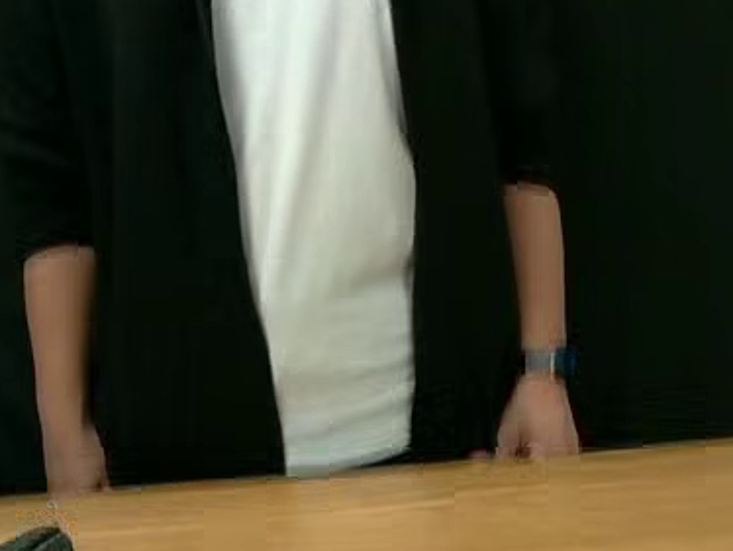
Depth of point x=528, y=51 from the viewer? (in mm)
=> roughly 697 mm
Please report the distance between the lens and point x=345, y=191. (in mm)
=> roughly 646 mm
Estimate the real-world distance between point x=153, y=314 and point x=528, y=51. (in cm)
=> roughly 41.0 cm
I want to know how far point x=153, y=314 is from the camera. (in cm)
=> roughly 67.2 cm
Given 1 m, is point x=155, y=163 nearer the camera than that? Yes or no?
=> yes
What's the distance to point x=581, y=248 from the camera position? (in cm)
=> roughly 84.4 cm
